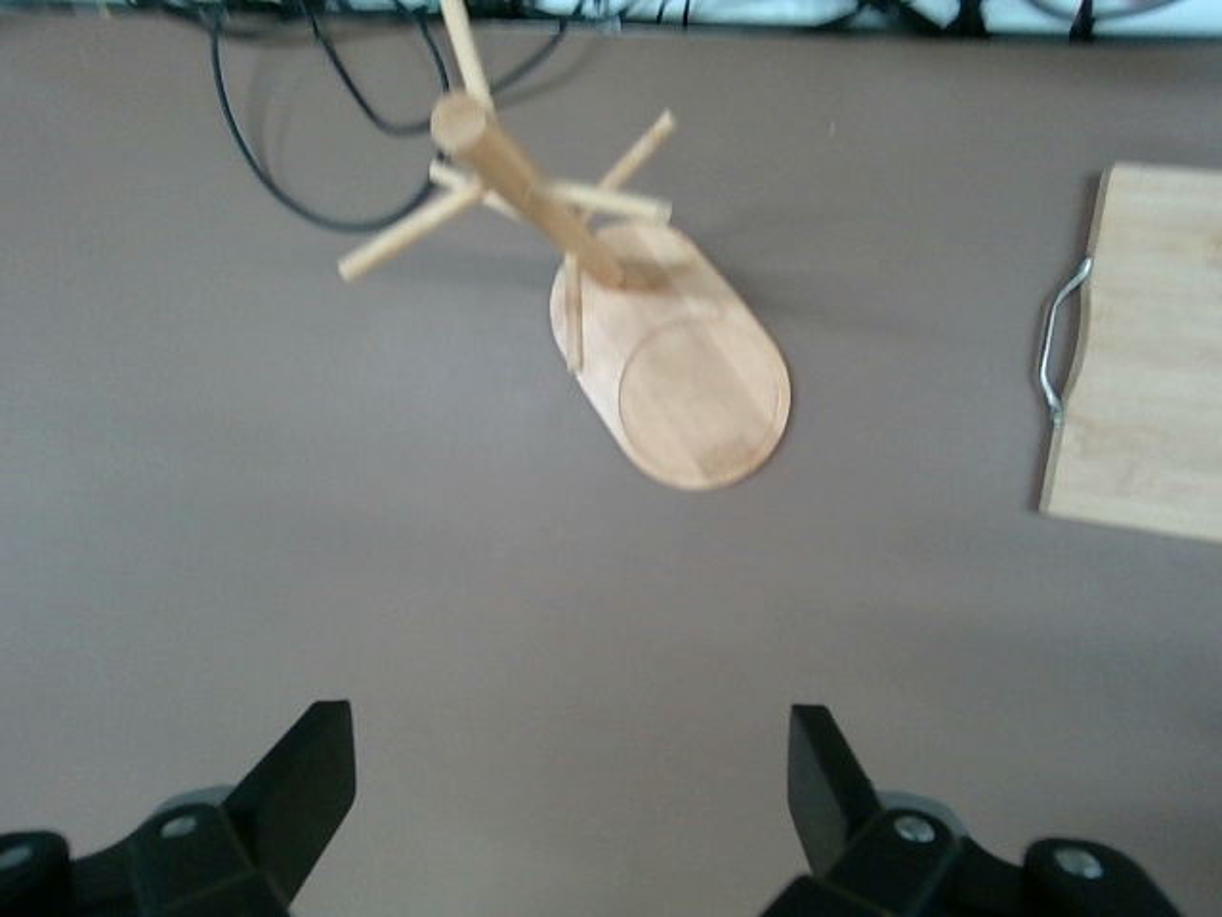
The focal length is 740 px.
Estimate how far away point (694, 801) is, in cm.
57.8
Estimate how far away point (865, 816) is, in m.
0.114
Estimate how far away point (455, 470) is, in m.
0.609
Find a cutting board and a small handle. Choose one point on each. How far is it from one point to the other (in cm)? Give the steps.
Cutting board: at (1135, 457), depth ≈ 49.5 cm
Small handle: at (1089, 262), depth ≈ 49.9 cm
Difference in the image plane ≈ 13.6 cm
Depth difference = 49.9 − 49.5 = 0.4 cm
Total distance = √(difference in the image plane² + depth difference²) = √(13.6² + 0.4²) = 13.6 cm
